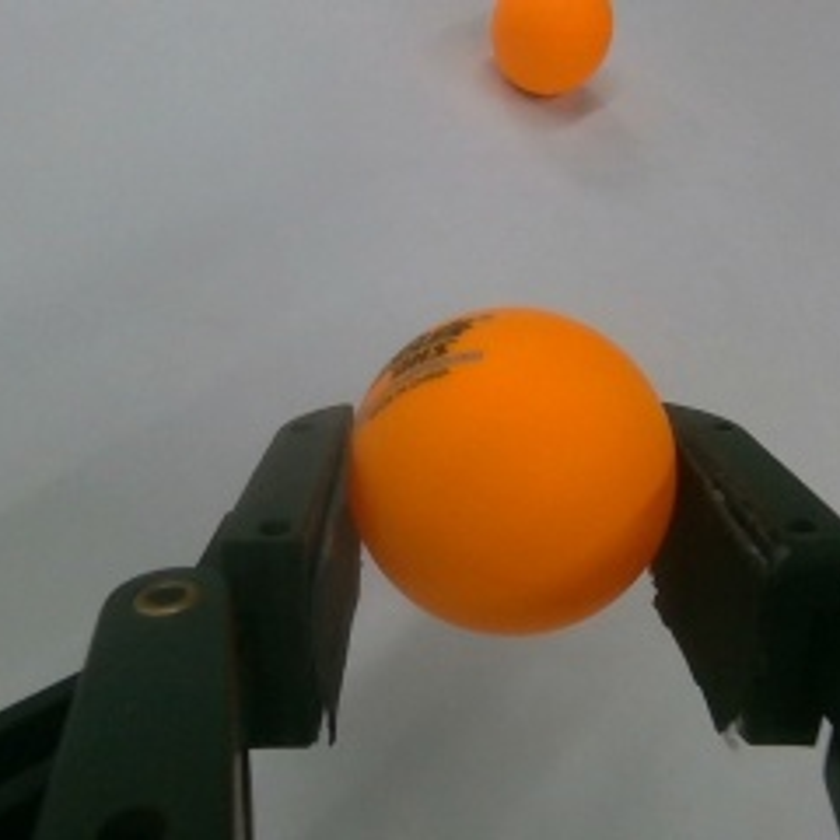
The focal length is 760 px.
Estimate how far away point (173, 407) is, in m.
0.177
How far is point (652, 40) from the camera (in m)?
0.294
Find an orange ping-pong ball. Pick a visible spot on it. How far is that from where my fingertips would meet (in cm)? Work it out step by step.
Where the fingertips would meet: pixel (495, 470), depth: about 11.4 cm
Orange ping-pong ball: pixel (512, 470), depth: about 6.9 cm
Forward = object depth - fingertip depth = 6.9 - 11.4 = -4.5 cm
Right of the fingertips: about -0.2 cm
Down from the fingertips: about -0.3 cm
Distance = sqrt(forward^2 + right^2 + down^2) = sqrt((-4.5)^2 + (-0.2)^2 + (-0.3)^2) = 4.5 cm
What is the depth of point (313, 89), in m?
0.241
